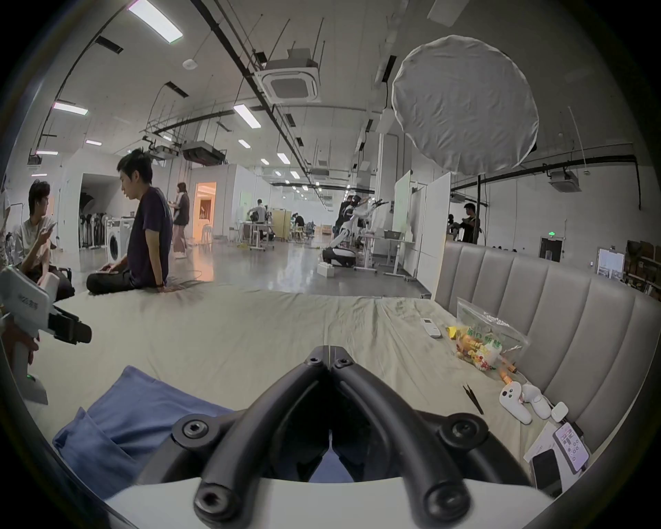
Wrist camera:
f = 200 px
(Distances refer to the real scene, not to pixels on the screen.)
How far do you reckon pixel [204, 169] is from pixel [438, 403]?
Looks like 8.39 m.
camera to pixel [274, 199] distance pls
That's 6.81 m.
I need to know which of pixel [472, 332] and pixel [284, 304] is farther from the camera.
Pixel [284, 304], it's more distant.
